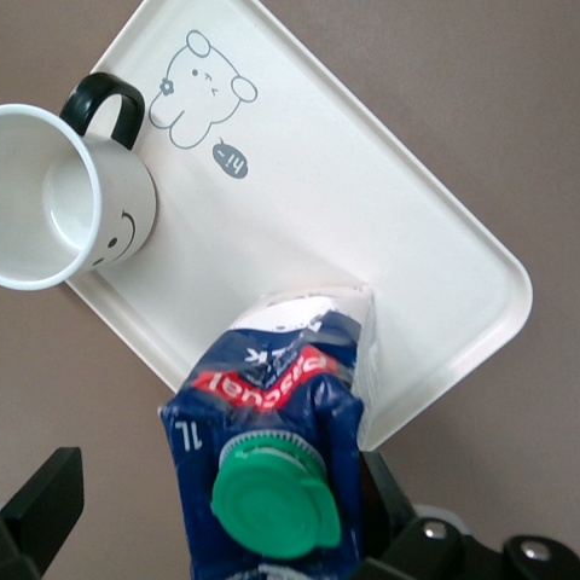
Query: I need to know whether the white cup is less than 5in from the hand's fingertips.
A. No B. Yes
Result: A.
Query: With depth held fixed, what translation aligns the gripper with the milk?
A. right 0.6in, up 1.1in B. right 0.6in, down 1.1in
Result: A.
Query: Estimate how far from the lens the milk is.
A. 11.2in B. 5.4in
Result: B.
